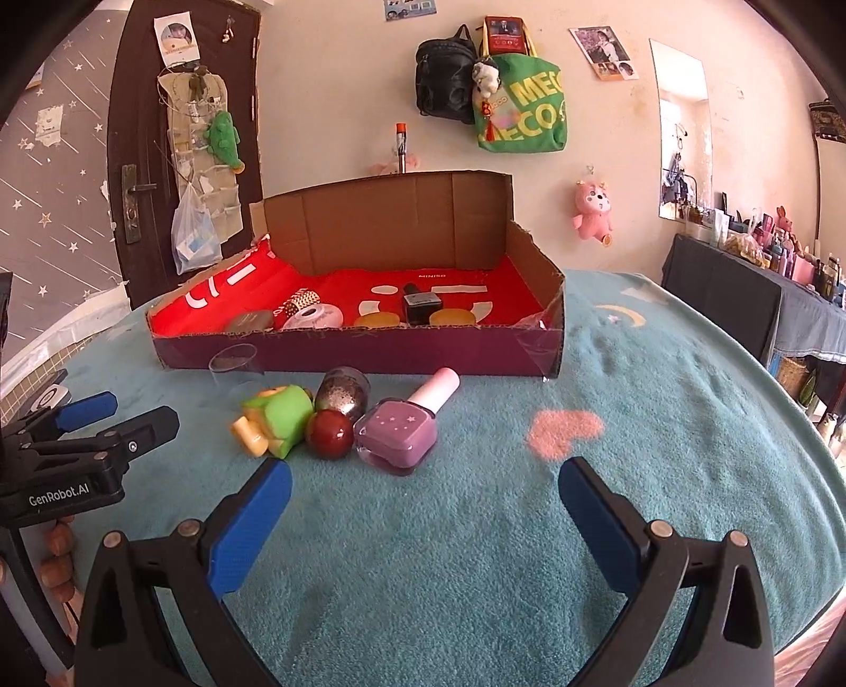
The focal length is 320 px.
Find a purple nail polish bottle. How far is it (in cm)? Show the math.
Location: (404, 427)
Endpoints: (393, 398), (434, 444)
Apparent size = √((434 − 393)² + (444 − 398)²) = 62 px
Actual size ≈ 3.3 cm
Distance from the camera = focal length × actual size / apparent size = 320 × 3.3 / 62 = 17.0 cm
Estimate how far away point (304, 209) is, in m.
0.402
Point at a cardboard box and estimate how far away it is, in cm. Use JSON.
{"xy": [359, 352], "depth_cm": 21.3}
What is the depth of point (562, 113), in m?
0.768
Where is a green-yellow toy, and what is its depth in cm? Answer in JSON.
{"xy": [275, 425], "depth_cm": 14.6}
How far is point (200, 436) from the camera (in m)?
0.174
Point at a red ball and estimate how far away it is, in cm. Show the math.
Location: (329, 435)
Endpoints: (329, 409), (329, 460)
Apparent size = 460 − 409 = 51 px
Actual size ≈ 2.6 cm
Distance from the camera = focal length × actual size / apparent size = 320 × 2.6 / 51 = 16.3 cm
